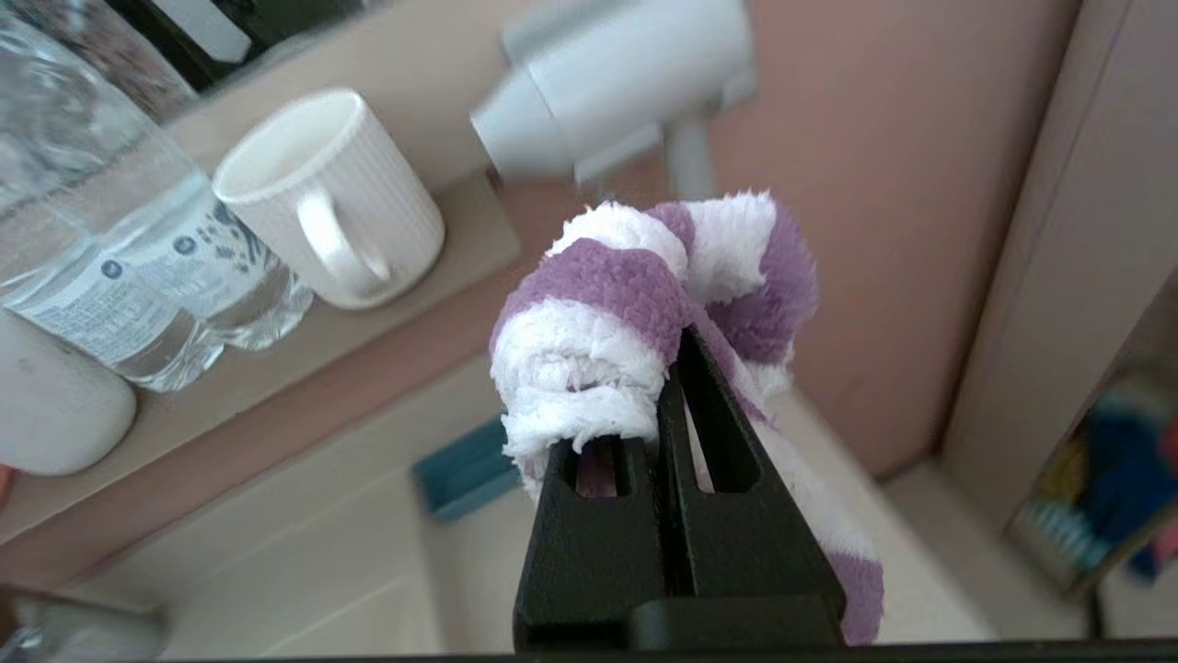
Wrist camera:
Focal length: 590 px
Q: How wide is the mug at column 317, row 182 from the gripper's point of view?
A: 117 millimeters.
Q: Along the viewing direction, how far away is the mug at column 317, row 182?
A: 281 millimeters.
